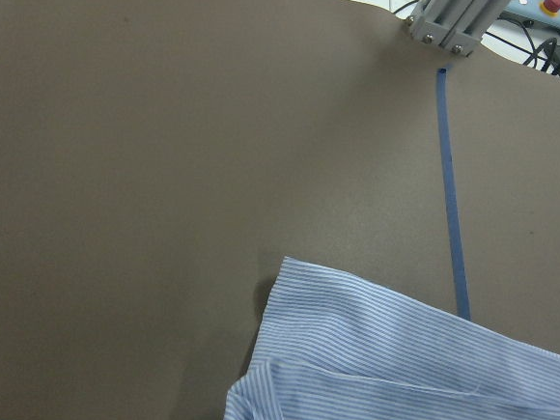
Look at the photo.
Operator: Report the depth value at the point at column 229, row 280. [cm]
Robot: The depth is 27.0cm.
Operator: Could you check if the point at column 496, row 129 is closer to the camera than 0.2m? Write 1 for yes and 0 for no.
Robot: 0
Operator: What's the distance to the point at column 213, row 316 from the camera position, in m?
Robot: It's about 0.258m away.
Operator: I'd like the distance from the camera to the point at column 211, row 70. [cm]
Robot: 34.9cm from the camera.
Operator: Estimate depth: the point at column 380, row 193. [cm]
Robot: Depth: 33.6cm.
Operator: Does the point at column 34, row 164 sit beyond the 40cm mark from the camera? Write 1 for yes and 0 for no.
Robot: 0
